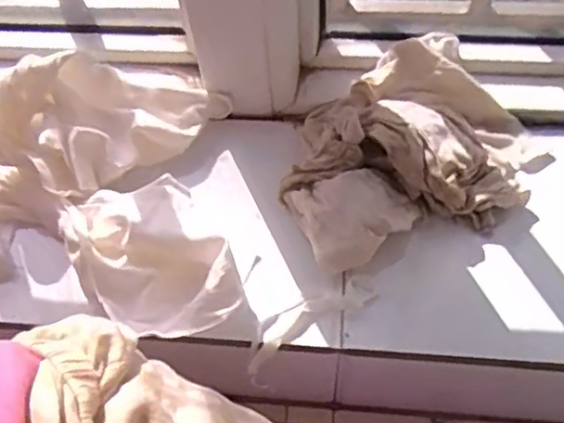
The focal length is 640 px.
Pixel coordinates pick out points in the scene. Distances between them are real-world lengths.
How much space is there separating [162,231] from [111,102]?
146 millimetres

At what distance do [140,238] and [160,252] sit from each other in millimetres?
18

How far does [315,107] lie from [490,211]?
0.17 m

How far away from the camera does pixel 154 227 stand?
459 millimetres

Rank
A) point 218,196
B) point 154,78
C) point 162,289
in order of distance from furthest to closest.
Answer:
point 154,78
point 218,196
point 162,289

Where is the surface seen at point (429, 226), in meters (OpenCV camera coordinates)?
(0.112, 0.012, 0.486)

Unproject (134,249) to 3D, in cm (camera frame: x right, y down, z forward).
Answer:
(-10.9, 2.8, 47.1)

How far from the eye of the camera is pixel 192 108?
1.751 feet

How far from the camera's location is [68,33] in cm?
59.3

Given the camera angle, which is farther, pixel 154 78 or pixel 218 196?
pixel 154 78

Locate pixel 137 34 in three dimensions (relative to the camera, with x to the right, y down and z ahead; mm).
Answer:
(-133, -163, 586)

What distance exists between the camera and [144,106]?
0.54 metres

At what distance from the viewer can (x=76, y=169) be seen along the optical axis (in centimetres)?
50.3

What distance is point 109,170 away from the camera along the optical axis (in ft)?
1.71

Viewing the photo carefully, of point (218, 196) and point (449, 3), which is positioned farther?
point (449, 3)

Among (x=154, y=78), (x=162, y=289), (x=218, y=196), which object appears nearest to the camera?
(x=162, y=289)

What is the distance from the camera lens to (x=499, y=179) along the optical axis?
0.50m

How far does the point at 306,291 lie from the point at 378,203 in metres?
0.09

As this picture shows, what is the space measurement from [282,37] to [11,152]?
9.09 inches

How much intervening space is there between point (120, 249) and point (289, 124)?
0.18m

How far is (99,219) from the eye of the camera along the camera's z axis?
1.596 feet

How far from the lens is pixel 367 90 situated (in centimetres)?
52.9
